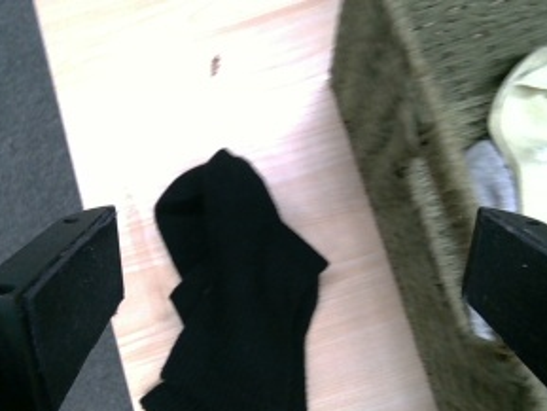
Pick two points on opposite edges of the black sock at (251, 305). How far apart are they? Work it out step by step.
Physical size: about 8.6 cm
Edges: (171, 299), (313, 310)
Size in pixels = sqrt((313 - 171)^2 + (310 - 299)^2) = 142 px
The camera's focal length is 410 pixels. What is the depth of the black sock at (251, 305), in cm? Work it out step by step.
Depth = focal length * physical size / size in pixels = 410 * 8.6 / 142 = 24.8 cm
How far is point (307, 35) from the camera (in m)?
0.273
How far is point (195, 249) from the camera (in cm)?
25.5
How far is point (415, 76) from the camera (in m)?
0.148
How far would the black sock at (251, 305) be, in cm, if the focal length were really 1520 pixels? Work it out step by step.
Depth = focal length * physical size / size in pixels = 1520 * 8.6 / 142 = 92.1 cm
